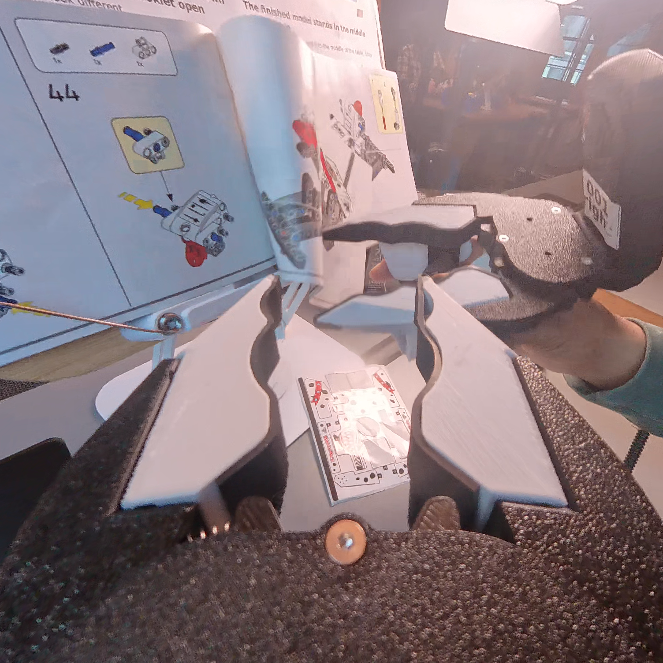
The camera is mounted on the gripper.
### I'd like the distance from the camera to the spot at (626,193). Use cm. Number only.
14.7

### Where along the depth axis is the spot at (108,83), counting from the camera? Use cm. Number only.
15.8

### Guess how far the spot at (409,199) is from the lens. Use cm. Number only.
34.6

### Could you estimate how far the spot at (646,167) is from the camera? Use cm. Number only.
13.7

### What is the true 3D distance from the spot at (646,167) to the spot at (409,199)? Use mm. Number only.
225

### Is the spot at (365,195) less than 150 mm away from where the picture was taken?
Nope

